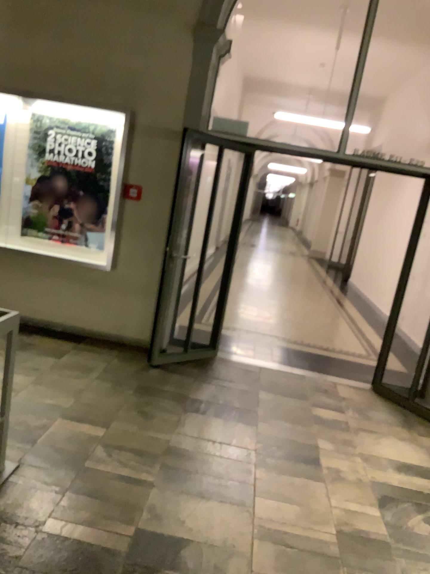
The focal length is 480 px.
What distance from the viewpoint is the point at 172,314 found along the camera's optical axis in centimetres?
440

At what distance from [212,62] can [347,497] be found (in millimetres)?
3664

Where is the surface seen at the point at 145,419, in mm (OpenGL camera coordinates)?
(-489, -985, -3426)

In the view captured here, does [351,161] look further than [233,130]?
No

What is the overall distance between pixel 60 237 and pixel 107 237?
50cm

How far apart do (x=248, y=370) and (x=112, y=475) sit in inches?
86.6

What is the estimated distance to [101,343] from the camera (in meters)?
4.74

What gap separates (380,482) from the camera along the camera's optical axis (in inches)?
124

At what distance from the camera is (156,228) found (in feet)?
15.1

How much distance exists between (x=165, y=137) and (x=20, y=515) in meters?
3.29

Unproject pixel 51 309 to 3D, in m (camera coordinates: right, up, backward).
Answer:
(-1.64, -0.29, -4.85)

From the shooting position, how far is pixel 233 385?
428 centimetres

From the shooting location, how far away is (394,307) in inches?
180

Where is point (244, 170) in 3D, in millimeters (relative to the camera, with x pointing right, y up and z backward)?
(297, 1093, -4777)

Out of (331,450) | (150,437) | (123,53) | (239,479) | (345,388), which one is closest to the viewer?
(239,479)

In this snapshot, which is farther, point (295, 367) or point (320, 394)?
point (295, 367)

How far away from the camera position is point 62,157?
4551mm

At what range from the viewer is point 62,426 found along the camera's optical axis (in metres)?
3.12

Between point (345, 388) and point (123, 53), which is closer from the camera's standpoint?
point (123, 53)

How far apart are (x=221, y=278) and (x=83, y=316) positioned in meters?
1.44

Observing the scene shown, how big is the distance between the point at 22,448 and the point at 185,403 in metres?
1.34

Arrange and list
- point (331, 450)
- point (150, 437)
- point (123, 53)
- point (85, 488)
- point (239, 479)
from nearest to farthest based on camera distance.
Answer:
point (85, 488)
point (239, 479)
point (150, 437)
point (331, 450)
point (123, 53)

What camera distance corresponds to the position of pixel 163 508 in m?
2.52
